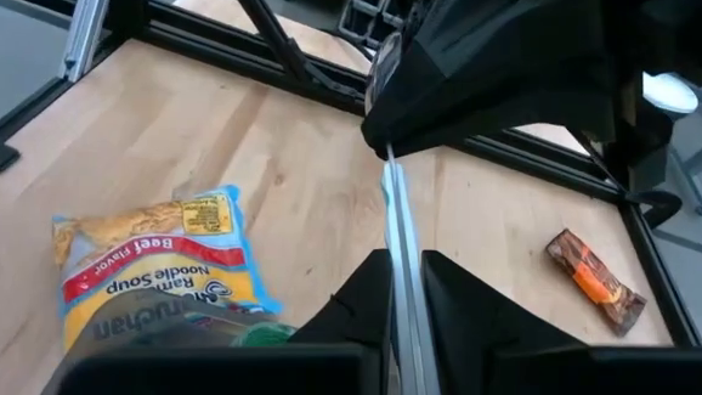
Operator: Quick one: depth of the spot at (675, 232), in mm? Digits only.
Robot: 2159
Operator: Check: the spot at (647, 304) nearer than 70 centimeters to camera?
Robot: Yes.
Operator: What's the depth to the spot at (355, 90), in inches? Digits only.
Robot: 20.9
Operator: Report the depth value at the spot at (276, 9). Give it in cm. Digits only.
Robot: 222.6
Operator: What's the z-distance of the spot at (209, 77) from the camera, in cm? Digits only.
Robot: 49.8
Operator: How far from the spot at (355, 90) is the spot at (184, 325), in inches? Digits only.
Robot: 15.0
